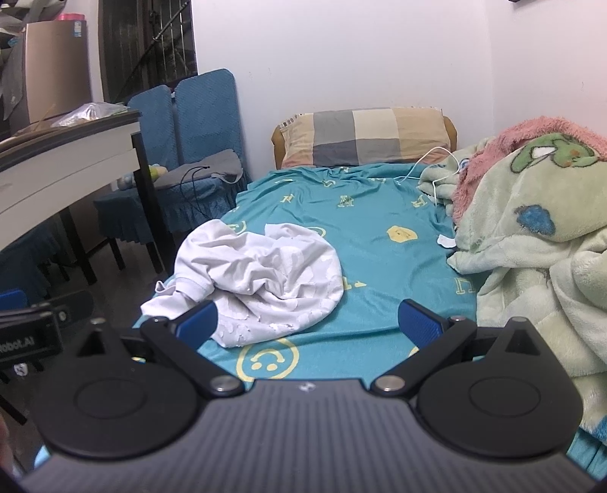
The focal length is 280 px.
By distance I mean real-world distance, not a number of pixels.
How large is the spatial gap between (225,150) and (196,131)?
21.7cm

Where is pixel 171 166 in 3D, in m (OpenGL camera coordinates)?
(-0.803, 0.405, -1.476)

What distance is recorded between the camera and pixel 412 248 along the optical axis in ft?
1.726

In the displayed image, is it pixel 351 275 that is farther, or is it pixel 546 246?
pixel 351 275

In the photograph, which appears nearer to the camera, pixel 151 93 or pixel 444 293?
pixel 444 293

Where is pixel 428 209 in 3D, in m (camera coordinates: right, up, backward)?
(0.308, 0.069, -0.682)

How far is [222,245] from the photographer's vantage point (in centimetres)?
43.1

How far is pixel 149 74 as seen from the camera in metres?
1.465

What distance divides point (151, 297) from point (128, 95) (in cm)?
145.8

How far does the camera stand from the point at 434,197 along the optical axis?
2.476 ft

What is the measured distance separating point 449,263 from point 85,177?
3.128 feet

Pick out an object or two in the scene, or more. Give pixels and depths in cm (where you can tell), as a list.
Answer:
- white cable (415,164)
- checked pillow (364,137): 107.8 cm

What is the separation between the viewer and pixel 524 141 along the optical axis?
1.443 feet

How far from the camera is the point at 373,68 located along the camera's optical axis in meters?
1.194

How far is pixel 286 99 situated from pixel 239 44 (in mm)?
431

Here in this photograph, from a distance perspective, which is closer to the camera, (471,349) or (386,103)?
(471,349)

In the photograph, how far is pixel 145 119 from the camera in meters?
1.395

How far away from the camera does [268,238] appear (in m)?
0.470
